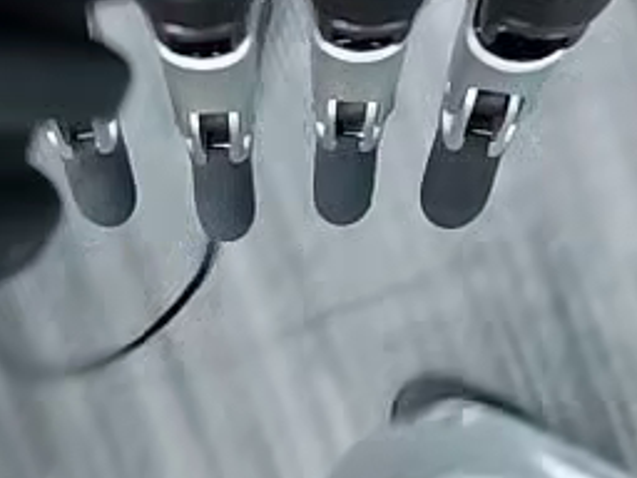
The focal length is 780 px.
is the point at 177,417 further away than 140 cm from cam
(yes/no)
No
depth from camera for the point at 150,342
65.7 cm
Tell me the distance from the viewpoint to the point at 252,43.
15.5 cm
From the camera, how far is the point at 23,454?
66.7 cm
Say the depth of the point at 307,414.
63.4 cm
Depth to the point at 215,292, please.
65.3 cm
